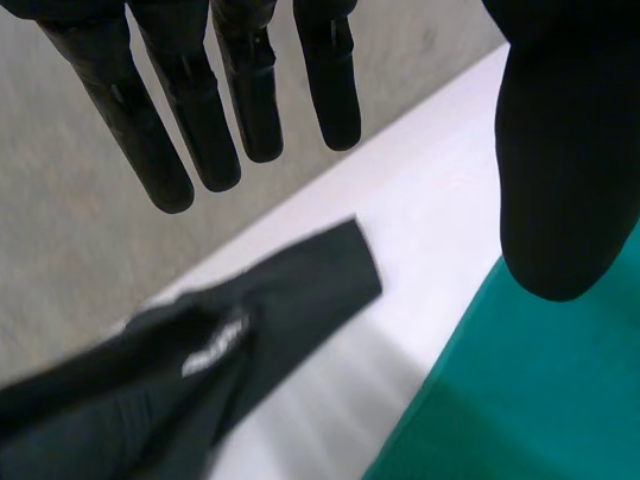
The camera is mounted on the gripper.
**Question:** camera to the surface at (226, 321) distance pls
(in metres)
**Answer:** 0.326 metres

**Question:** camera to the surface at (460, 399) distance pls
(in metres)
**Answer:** 0.209 metres

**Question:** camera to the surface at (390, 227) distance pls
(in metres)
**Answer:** 0.411 metres

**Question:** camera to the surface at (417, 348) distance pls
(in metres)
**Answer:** 0.269 metres

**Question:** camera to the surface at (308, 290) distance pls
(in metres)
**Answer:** 0.365 metres

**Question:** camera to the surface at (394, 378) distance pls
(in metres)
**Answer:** 0.260 metres

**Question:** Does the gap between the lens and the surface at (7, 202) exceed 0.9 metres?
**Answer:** no

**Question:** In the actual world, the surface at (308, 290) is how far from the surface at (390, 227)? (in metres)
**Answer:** 0.099 metres

